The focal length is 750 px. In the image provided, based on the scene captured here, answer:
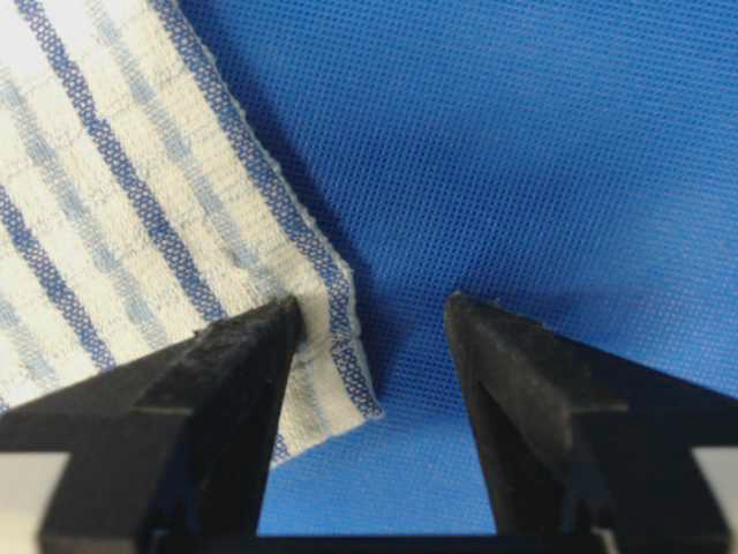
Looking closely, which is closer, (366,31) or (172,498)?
(172,498)

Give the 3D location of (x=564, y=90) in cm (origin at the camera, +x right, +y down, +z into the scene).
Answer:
(4.2, -4.1, 15.7)

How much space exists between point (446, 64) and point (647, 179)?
4.9 cm

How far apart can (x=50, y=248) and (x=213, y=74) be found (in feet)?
0.171

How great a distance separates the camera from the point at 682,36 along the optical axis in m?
0.154

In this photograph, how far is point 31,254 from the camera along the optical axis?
0.163 meters

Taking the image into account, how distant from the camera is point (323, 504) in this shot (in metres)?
0.175

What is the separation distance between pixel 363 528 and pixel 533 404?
83 millimetres

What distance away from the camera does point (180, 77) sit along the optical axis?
0.511ft

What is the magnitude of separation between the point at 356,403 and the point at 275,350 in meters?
0.029

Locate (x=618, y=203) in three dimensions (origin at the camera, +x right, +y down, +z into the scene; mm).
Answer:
(55, -18, 161)

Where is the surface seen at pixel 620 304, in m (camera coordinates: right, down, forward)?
(0.056, 0.004, 0.164)

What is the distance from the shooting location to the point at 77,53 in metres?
0.155

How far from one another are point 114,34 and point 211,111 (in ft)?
0.081

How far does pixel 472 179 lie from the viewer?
161mm

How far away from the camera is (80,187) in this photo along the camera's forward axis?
0.526 feet

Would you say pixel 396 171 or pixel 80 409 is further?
pixel 396 171

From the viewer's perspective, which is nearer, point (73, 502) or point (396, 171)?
point (73, 502)

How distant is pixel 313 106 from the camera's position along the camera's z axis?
0.159 metres

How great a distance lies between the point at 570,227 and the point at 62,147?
110 mm

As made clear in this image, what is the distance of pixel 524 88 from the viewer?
0.516 ft
